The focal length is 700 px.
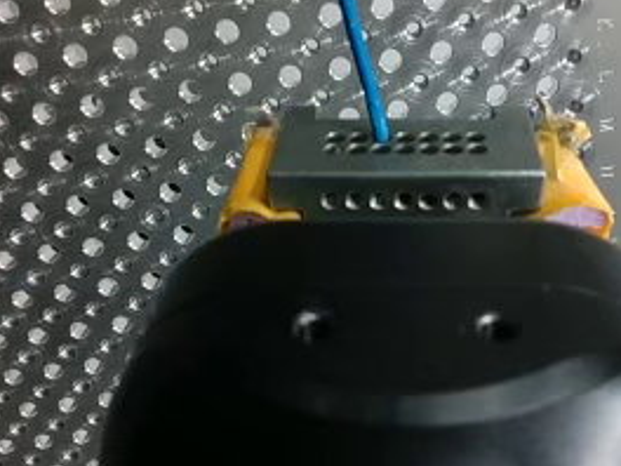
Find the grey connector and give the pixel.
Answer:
(401,156)

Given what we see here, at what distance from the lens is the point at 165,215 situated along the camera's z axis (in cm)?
31.2

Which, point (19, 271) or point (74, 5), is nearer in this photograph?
point (74, 5)

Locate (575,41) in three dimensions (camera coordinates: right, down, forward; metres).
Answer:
(0.103, -0.075, 0.266)

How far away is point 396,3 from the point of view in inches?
10.48

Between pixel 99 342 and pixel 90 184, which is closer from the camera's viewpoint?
pixel 90 184

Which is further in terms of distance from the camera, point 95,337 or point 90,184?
point 95,337

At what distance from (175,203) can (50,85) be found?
2.61 inches

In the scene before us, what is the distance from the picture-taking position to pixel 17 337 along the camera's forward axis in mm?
346

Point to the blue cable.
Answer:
(356, 24)

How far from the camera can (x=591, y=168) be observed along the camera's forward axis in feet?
0.942

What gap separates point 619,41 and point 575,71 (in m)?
0.020

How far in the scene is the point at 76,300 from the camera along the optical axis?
1.097ft

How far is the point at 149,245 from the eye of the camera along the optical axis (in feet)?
1.048

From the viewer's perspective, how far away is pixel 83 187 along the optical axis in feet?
1.016

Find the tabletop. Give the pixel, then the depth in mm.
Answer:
(22,121), 299 mm

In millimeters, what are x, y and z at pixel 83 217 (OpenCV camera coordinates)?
(-97, -7, 316)

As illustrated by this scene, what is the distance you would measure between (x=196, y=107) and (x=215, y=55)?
23 mm

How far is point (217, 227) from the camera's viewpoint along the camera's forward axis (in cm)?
31.3

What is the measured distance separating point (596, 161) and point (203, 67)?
0.165 metres
